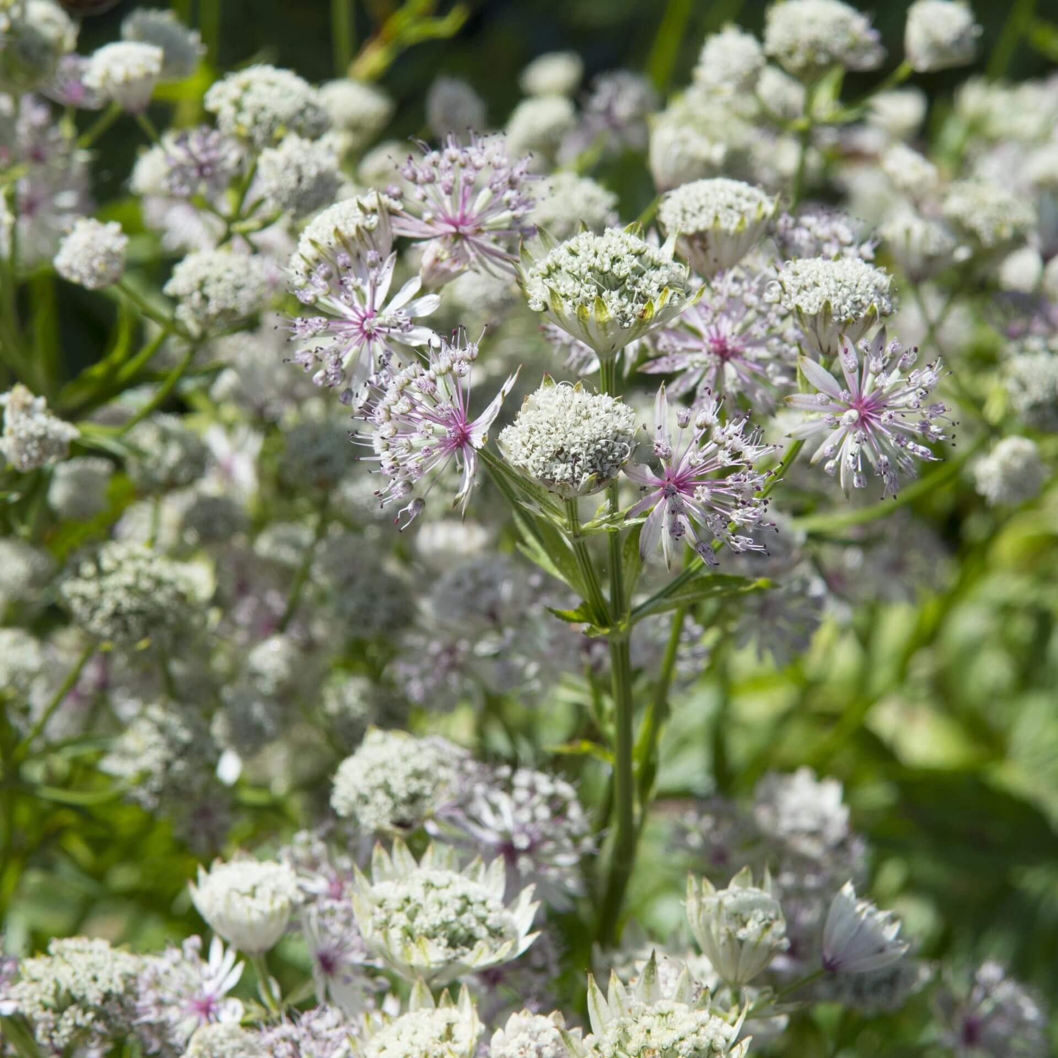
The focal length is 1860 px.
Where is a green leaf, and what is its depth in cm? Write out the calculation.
Position in the image: (698, 593)
Edges: (632, 611), (770, 581)
Size in pixels = √((770 - 632)² + (611 - 581)²) = 141 px
Real size ≈ 2.2 cm
Depth = focal length · real size / size in pixels = 1860 · 2.2 / 141 = 29.0 cm
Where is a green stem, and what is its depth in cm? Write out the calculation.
Position in the image: (305, 567)
Edges: (281, 631), (327, 497)
Size in pixels = √((327 - 281)² + (631 - 497)²) = 142 px
Real size ≈ 2.8 cm
Depth = focal length · real size / size in pixels = 1860 · 2.8 / 142 = 36.7 cm
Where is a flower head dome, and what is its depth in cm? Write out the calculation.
Position in the image: (439, 913)
Edges: (352, 896), (536, 934)
Size in pixels = √((536 - 352)² + (934 - 896)²) = 188 px
Real size ≈ 2.8 cm
Depth = focal length · real size / size in pixels = 1860 · 2.8 / 188 = 27.7 cm
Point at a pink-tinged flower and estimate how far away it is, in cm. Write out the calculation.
Position in the image: (428, 423)
Edges: (397, 518), (463, 330)
Size in pixels = √((463 - 397)² + (518 - 330)²) = 199 px
Real size ≈ 2.9 cm
Depth = focal length · real size / size in pixels = 1860 · 2.9 / 199 = 27.1 cm
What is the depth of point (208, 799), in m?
0.363
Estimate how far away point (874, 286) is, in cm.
28.0
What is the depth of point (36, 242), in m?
0.389
